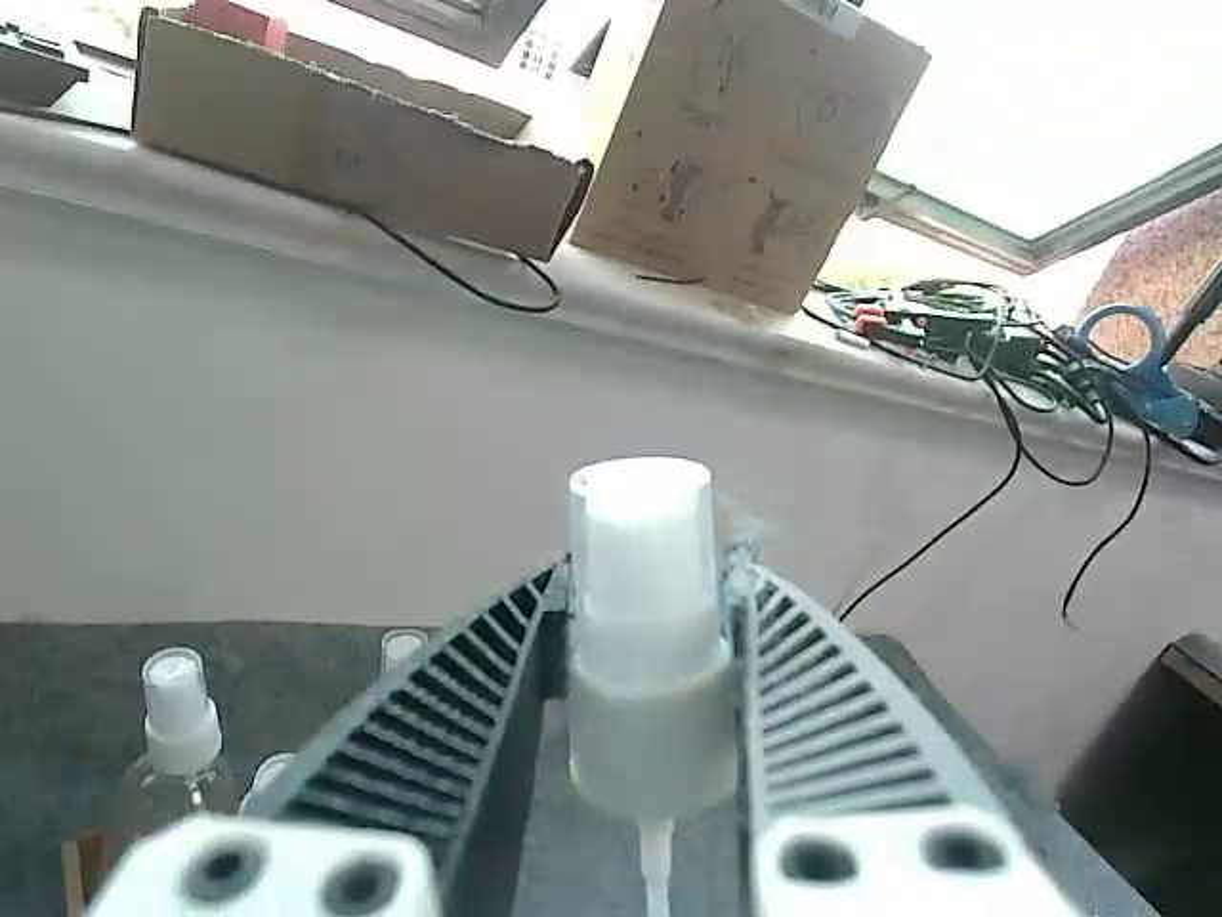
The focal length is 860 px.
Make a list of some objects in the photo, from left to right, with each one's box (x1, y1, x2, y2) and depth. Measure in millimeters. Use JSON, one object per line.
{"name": "cardboard box", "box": [61, 829, 115, 917], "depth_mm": 321}
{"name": "clear spray bottle", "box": [113, 648, 239, 852], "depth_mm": 286}
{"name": "cardboard box", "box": [134, 13, 592, 258], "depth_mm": 339}
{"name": "cardboard box", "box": [573, 0, 928, 311], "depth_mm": 510}
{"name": "tangled wires", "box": [804, 279, 1151, 627], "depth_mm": 660}
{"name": "blue scissors", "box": [1073, 304, 1199, 439], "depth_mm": 805}

